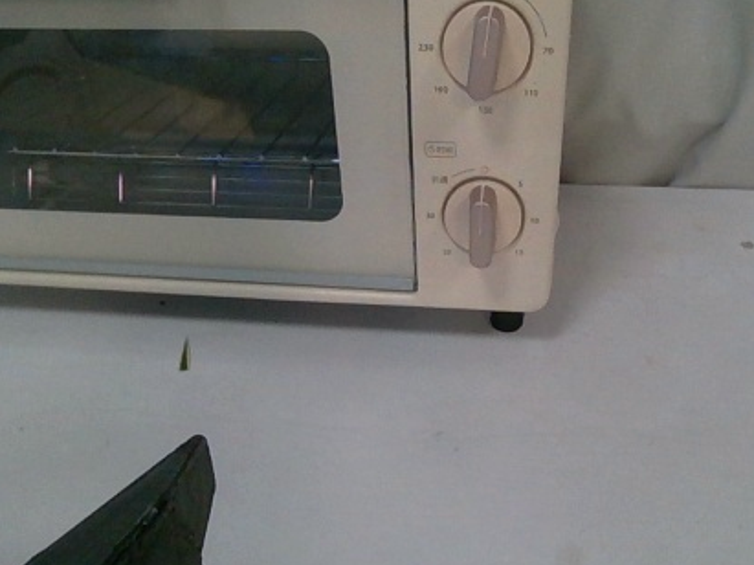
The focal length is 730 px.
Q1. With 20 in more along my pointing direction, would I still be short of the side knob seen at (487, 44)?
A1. Nope

